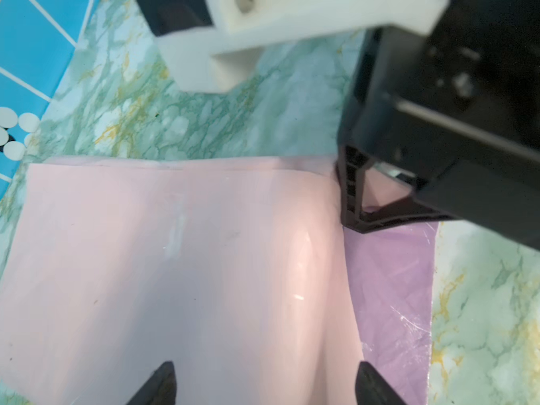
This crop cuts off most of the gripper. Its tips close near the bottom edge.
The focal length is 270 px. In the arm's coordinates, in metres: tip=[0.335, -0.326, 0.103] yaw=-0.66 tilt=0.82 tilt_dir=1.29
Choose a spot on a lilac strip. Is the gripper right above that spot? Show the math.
Lilac strip: at (391, 289)
Where the gripper would land: (268, 371)
Error right in the picture ≈ 0.051 m
Error up in the picture ≈ 0.031 m
Picture right, in the arm's axes = (cos(yaw), sin(yaw)) = (cos(-0.66), sin(-0.66)) = (0.790, -0.613)
Picture up, in the arm's axes = (-sin(yaw), cos(yaw)) = (0.613, 0.790)
Move = error right * picture right + error up * picture up = 0.051 * (0.790, -0.613) + 0.031 * (0.613, 0.790) = (0.059, -0.007) m
New position = tip + move = (0.335, -0.326) + (0.059, -0.007) = (0.394, -0.333) m
Length of the move = sqrt(0.059^2 + (-0.007)^2) = 0.059 m
Lined up (within 0.02 m)? 0.059 >= 0.02, so no
